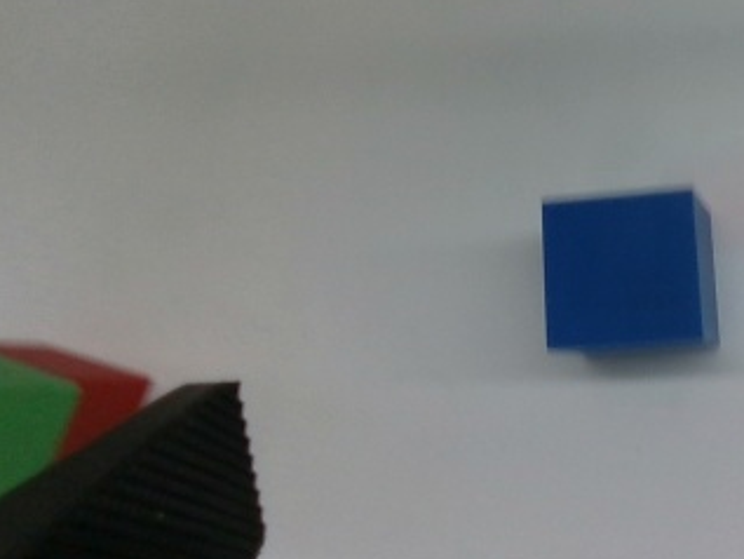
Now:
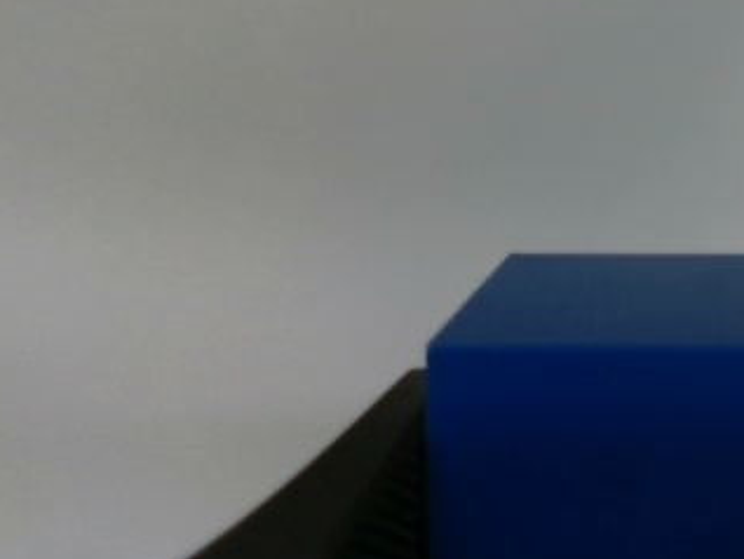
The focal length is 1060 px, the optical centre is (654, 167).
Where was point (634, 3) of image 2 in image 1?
[165, 12]
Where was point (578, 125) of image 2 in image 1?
[108, 110]
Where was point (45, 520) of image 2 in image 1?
out of view
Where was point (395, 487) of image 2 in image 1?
on the gripper
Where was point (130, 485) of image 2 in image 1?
out of view
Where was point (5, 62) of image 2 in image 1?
out of view
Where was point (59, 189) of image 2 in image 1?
out of view
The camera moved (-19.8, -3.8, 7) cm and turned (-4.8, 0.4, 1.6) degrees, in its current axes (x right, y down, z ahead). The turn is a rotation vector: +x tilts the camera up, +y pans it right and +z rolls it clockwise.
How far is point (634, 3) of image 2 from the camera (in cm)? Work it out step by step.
In image 1: (165, 12)
Lens distortion: small
Without the rotation = (165, 12) rotated by (4.8, -0.4, -1.6) degrees = (143, -67)
Shift in x = 143 - 634 = -491 px
Pixels from centre = 143 - 654 = -511 px
Depth = (focal length × move right - pixels from centre × move ahead) / shift = (1060 × (-19.8) - (-511) × 7) / (-491) = (-20988 - (-3577)) / (-491) = -17411 / (-491) = 35.5 cm
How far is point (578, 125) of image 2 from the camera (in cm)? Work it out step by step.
In image 1: (108, 110)
Lens distortion: small
Without the rotation = (108, 110) rotated by (4.8, -0.4, -1.6) degrees = (92, 36)
Shift in x = 92 - 578 = -486 px
Pixels from centre = 92 - 654 = -562 px
Depth = (focal length × move right - pixels from centre × move ahead) / shift = (1060 × (-19.8) - (-562) × 7) / (-486) = (-20988 - (-3934)) / (-486) = -17054 / (-486) = 35.1 cm
